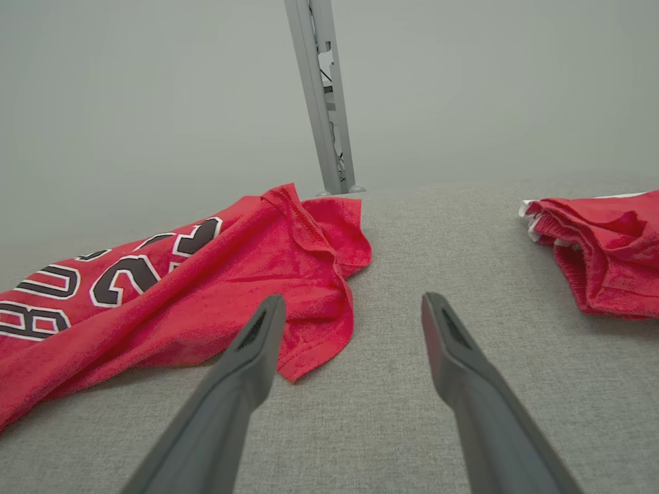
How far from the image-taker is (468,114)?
24.85 inches

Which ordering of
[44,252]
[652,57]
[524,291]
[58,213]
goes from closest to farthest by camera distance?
[524,291] < [44,252] < [652,57] < [58,213]

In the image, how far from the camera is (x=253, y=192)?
0.757m

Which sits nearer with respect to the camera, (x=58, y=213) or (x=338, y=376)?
(x=338, y=376)

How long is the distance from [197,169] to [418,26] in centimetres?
49.3

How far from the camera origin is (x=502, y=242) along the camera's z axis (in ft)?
0.933

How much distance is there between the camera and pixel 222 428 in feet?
0.205

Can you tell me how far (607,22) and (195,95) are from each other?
70.3 centimetres

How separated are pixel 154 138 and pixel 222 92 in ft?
0.585

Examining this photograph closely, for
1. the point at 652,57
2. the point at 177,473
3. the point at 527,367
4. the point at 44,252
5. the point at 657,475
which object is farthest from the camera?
the point at 652,57

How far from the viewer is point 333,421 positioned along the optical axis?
0.177 m

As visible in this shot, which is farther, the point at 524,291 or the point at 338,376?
the point at 524,291

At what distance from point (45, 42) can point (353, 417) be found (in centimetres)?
81.3

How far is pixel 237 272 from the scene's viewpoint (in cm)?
24.1

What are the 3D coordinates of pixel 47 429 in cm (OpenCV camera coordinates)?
(-17.7, 11.4, 20.7)

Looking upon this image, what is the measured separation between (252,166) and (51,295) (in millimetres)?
520

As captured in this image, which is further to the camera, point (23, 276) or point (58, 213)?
point (58, 213)

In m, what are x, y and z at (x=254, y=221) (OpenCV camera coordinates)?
(-0.055, -0.018, 0.253)

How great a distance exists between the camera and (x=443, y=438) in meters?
0.160

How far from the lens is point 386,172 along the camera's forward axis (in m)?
0.716

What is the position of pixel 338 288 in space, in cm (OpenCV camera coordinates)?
(0.6, 2.8, 22.7)

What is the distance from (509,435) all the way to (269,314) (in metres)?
0.063

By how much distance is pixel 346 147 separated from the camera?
694 mm
